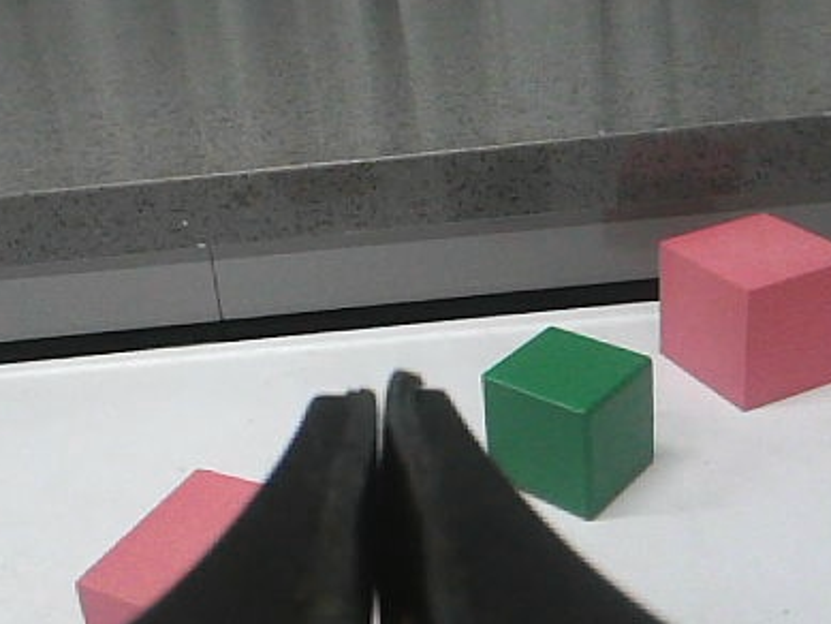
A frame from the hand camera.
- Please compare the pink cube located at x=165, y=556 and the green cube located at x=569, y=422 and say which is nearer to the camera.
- The pink cube
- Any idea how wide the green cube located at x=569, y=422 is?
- 6.7 cm
